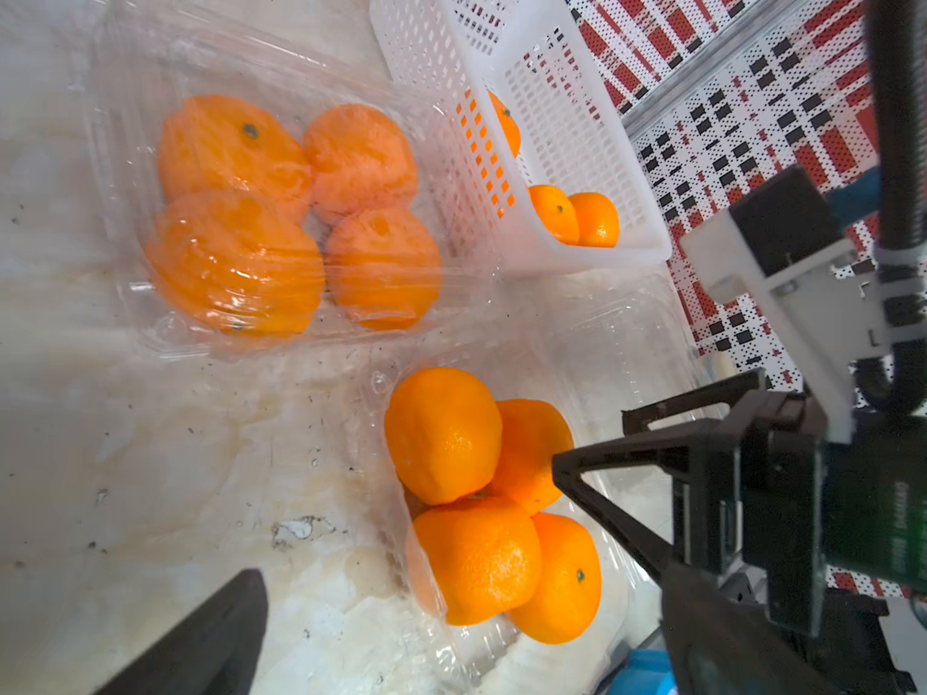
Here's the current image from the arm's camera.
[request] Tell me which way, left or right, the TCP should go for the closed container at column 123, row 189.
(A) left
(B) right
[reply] A
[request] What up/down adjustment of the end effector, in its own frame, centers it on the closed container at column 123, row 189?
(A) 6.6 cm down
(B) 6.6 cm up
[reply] B
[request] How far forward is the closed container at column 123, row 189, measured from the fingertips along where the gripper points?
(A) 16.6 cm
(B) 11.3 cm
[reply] A
